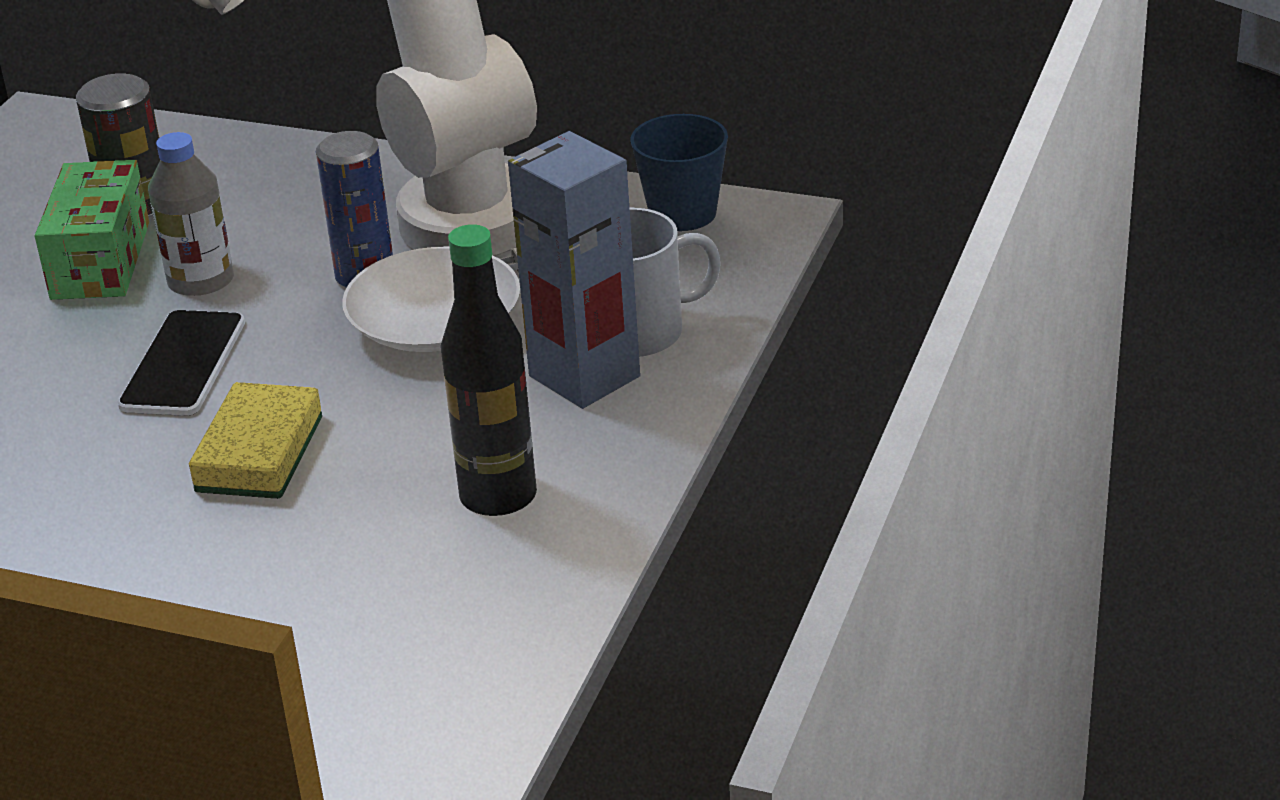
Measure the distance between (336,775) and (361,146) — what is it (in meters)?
0.626

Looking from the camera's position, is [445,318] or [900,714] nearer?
[900,714]

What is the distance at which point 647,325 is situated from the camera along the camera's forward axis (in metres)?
1.923

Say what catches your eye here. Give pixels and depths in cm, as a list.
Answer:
- box (575, 267): 180.7 cm
- can (353, 202): 198.7 cm

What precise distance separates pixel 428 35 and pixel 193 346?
32.9 cm

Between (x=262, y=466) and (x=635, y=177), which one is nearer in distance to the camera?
(x=262, y=466)

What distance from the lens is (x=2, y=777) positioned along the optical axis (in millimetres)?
1248

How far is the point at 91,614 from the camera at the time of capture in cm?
114.6

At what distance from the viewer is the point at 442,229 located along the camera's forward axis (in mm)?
2057

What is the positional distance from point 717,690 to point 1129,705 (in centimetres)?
45.3

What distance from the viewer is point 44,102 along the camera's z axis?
236.1 centimetres

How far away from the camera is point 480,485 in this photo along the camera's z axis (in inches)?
69.37

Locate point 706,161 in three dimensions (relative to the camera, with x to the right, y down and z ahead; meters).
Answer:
(0.058, -0.208, 2.048)

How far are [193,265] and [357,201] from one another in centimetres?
16.4

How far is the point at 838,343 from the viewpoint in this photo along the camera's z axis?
10.373 feet

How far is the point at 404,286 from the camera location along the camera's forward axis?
79.78 inches

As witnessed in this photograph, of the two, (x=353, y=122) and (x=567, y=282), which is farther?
(x=353, y=122)

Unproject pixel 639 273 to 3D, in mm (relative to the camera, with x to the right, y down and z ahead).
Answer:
(0, -102, 1893)
